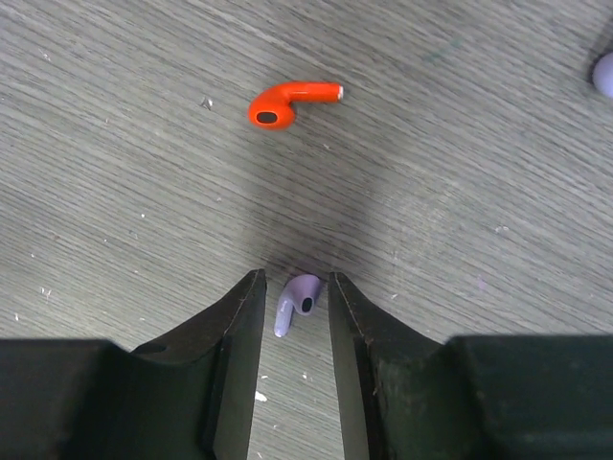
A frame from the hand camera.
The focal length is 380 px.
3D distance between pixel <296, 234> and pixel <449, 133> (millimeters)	66
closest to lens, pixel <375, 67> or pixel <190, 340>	pixel <190, 340>
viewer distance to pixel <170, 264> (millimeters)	157
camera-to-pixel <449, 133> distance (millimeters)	131
